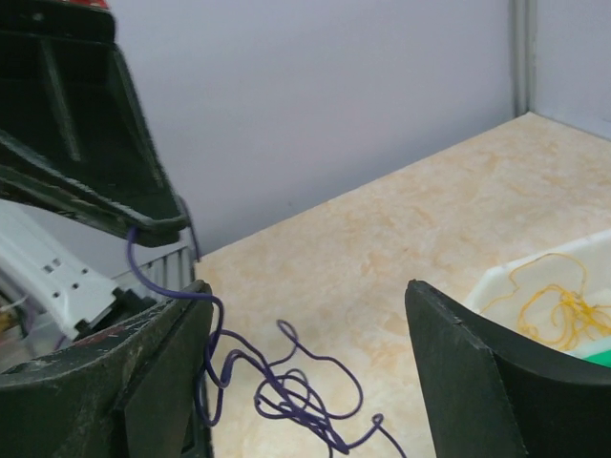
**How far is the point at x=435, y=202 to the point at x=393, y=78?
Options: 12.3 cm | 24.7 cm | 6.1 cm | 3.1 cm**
24.7 cm

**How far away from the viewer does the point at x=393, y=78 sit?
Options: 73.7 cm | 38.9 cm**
73.7 cm

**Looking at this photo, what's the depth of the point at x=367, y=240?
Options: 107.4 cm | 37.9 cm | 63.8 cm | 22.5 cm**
63.8 cm

